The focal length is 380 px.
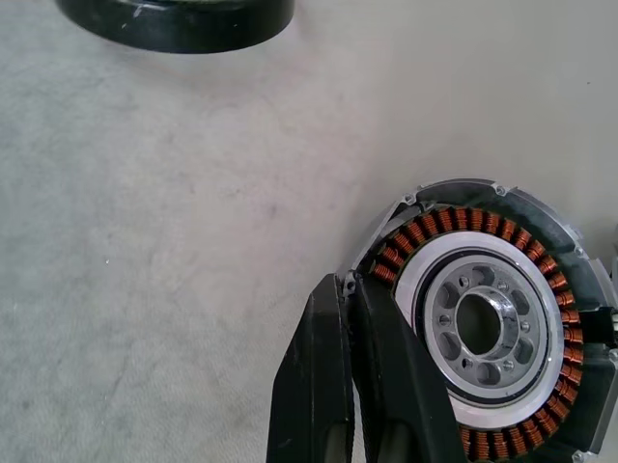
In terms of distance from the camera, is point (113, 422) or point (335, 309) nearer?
point (335, 309)

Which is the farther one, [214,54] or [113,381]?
[214,54]

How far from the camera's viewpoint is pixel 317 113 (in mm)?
148

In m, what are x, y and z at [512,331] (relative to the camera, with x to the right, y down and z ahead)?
(0.058, 0.028, 0.105)

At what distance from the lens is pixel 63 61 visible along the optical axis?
0.13 meters

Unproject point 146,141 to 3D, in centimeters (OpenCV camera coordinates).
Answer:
(-5.4, -3.1, 12.9)

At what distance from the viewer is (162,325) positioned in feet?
0.36

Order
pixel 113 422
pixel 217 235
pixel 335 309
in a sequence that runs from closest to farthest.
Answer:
pixel 335 309 < pixel 113 422 < pixel 217 235

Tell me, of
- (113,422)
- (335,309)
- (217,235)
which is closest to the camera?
(335,309)

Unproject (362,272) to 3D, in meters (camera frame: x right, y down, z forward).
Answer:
(0.015, 0.011, 0.101)

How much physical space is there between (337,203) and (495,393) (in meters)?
0.07

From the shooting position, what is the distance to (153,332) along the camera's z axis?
109 millimetres

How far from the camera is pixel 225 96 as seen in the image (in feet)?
0.46

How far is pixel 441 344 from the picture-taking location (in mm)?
103

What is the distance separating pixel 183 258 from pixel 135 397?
0.135ft

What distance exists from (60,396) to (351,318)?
3.14 inches

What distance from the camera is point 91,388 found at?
10.1cm

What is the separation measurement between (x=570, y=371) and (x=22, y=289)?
153mm

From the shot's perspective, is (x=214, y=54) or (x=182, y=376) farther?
(x=214, y=54)

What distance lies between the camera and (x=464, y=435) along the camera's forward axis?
92mm

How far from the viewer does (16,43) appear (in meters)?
0.13

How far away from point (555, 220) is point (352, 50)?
105mm

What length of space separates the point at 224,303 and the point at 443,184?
7.6cm
